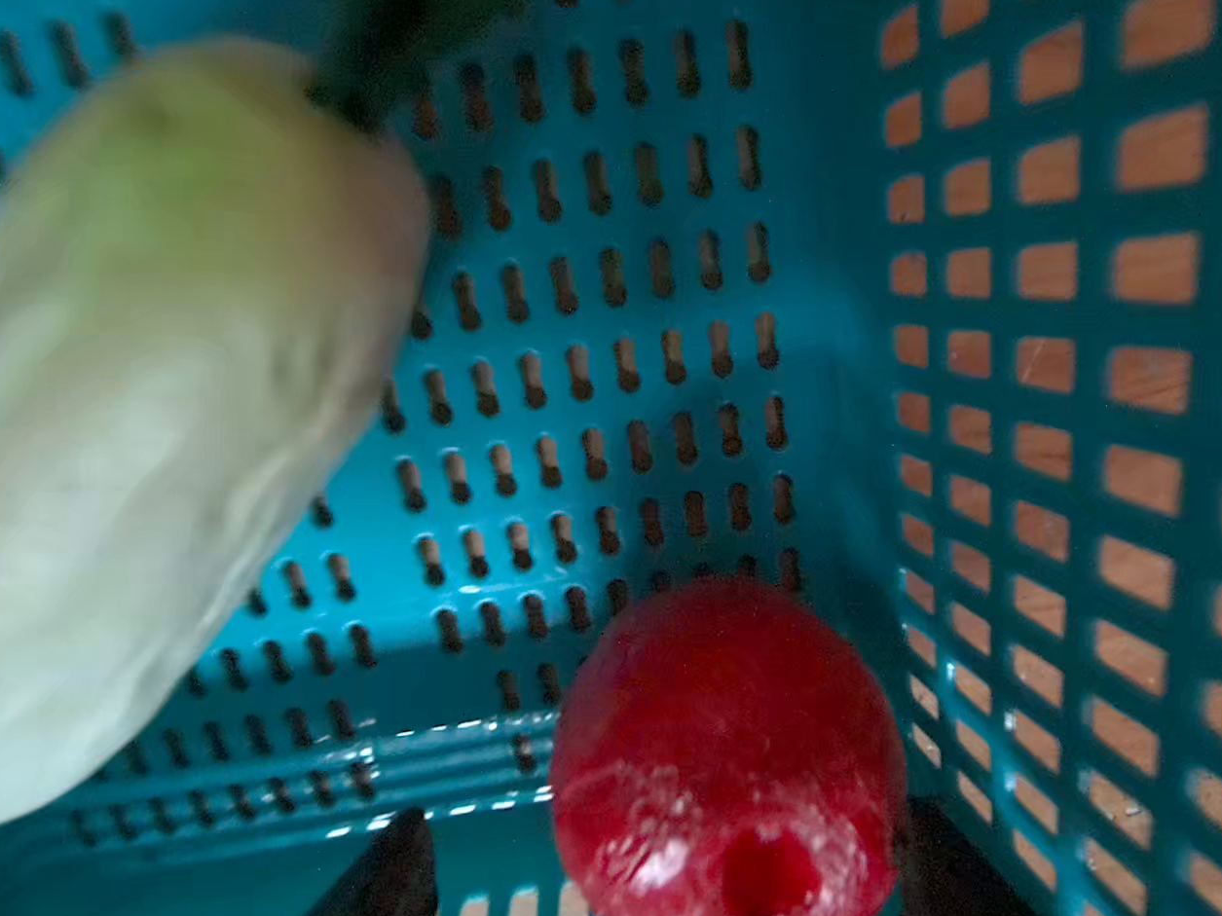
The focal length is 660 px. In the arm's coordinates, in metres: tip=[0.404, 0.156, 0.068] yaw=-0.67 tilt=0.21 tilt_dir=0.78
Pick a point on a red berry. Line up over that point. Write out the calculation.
Red berry: at (719, 758)
Where the gripper would land: (661, 833)
Error right in the image ≈ 0.008 m
Error up in the image ≈ 0.010 m
Image right, in the arm's axes = (cos(yaw), sin(yaw)) = (cos(-0.67), sin(-0.67)) = (0.784, -0.621)
Image up, in the arm's axes = (-sin(yaw), cos(yaw)) = (0.621, 0.784)
Move = error right × image right + error up × image up = 0.008 × (0.784, -0.621) + 0.010 × (0.621, 0.784) = (0.012, 0.003) m
New position = tip + move = (0.404, 0.156) + (0.012, 0.003) = (0.416, 0.159) m
Length of the move = √(0.012² + 0.003²) = 0.012 m
Already lined up (within 0.02 m)? 0.012 < 0.02, so yes
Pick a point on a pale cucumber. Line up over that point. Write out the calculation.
Pale cucumber: at (59, 464)
Where the gripper would land: (661, 833)
Error right in the image ≈ -0.072 m
Error up in the image ≈ 0.053 m
Image right, in the arm's axes = (cos(yaw), sin(yaw)) = (cos(-0.67), sin(-0.67)) = (0.784, -0.621)
Image up, in the arm's axes = (-sin(yaw), cos(yaw)) = (0.621, 0.784)
Move = error right × image right + error up × image up = -0.072 × (0.784, -0.621) + 0.053 × (0.621, 0.784) = (-0.024, 0.086) m
New position = tip + move = (0.404, 0.156) + (-0.024, 0.086) = (0.380, 0.242) m
Length of the move = √((-0.024)² + 0.086²) = 0.089 m
Already lined up (within 0.02 m)? 0.089 ≥ 0.02, so no
